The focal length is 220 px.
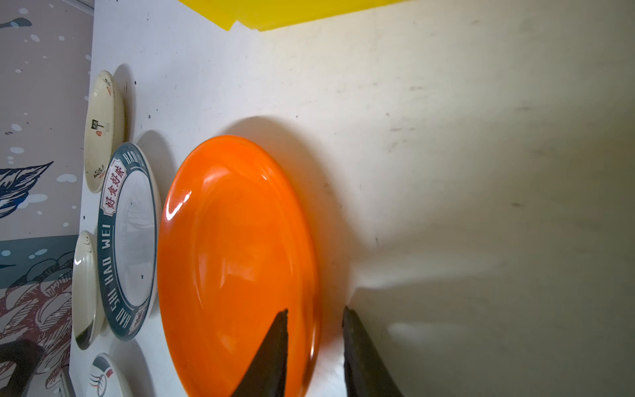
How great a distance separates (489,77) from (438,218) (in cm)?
4.5

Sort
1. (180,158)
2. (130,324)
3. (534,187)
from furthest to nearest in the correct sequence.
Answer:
(130,324) → (180,158) → (534,187)

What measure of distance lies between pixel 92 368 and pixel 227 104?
1.146 feet

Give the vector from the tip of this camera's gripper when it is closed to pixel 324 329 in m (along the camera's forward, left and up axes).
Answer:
(0.011, -0.004, -0.009)

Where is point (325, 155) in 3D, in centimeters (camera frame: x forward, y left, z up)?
(10.7, -0.5, 1.8)

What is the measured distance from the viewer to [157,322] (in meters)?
0.21

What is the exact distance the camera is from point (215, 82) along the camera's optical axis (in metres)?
0.17

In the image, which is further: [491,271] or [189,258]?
[189,258]

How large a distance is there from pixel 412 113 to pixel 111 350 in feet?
1.42

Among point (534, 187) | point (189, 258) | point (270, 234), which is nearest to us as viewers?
point (534, 187)

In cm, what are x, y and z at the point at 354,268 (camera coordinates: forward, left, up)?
(9.8, -1.7, -3.0)

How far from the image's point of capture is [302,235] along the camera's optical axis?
9.4cm

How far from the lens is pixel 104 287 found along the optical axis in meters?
0.27

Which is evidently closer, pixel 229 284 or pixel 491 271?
pixel 491 271

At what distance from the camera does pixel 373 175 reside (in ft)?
0.31

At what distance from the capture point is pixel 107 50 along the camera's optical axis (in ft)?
1.18

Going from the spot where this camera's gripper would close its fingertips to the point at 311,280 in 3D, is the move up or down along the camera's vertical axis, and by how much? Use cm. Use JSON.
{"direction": "up", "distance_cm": 1.8}

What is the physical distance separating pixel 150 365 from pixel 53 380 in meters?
0.53

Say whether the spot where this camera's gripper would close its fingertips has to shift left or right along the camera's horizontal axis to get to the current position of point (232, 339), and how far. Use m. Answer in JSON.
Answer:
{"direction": "left", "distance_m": 0.052}

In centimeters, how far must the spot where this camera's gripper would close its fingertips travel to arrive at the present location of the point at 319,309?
0.8

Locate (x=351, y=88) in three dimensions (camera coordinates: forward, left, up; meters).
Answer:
(0.099, -0.016, 0.044)

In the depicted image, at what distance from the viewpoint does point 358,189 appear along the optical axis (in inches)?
3.82

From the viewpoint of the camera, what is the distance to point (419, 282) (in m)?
0.08

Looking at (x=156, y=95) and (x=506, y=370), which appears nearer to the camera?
(x=506, y=370)

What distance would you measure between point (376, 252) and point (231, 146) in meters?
0.09

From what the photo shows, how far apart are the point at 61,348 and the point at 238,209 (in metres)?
0.70

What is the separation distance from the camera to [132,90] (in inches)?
11.02
